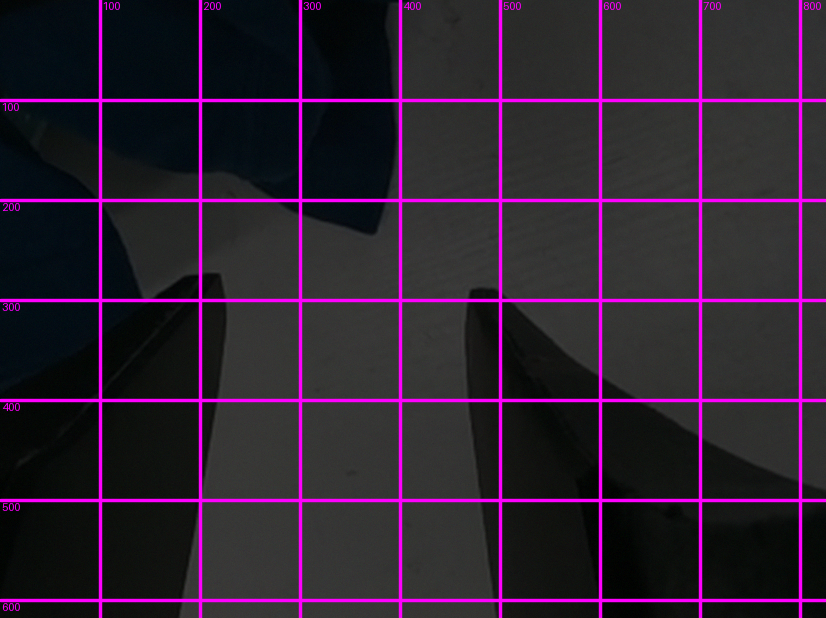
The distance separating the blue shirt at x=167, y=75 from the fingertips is 9.7cm.
